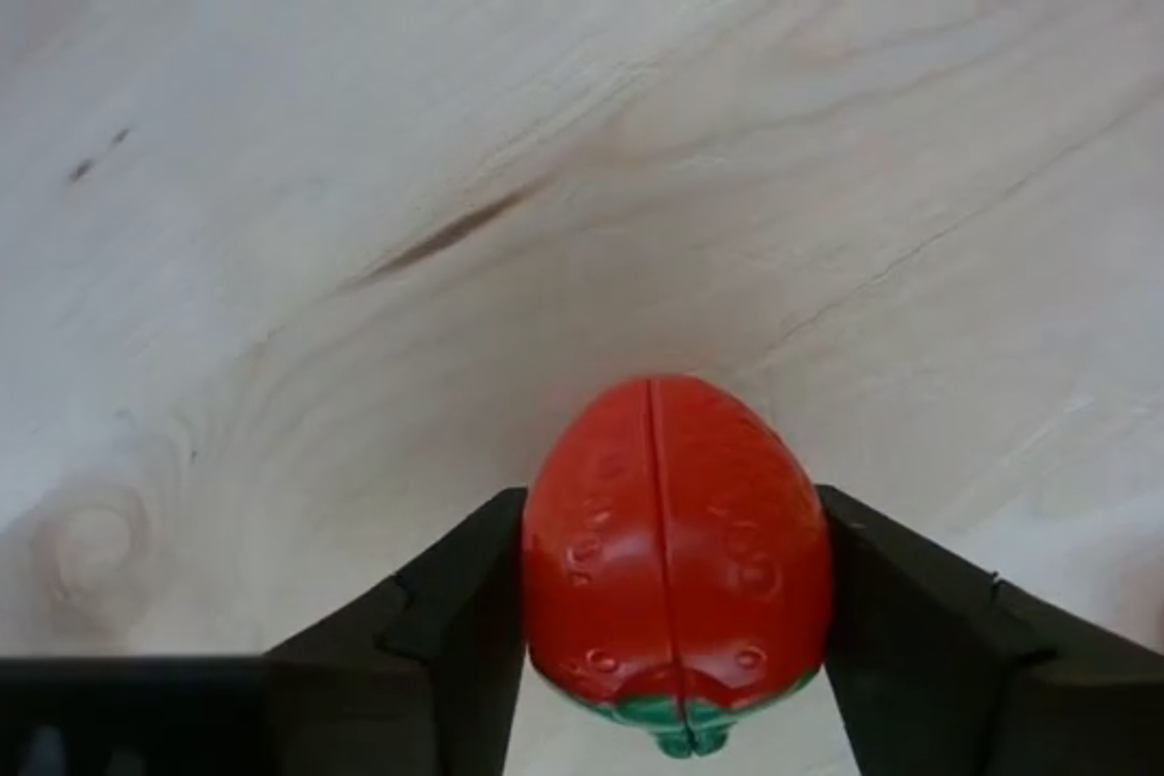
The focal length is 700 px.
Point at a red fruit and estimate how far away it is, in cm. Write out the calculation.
Location: (675, 565)
Opposite edges: (524, 565), (830, 565)
Apparent size = 830 − 524 = 306 px
Real size ≈ 3.6 cm
Depth = focal length × real size / apparent size = 700 × 3.6 / 306 = 8.2 cm
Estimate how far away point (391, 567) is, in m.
0.118
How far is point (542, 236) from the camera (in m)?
0.107
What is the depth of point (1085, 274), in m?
0.113
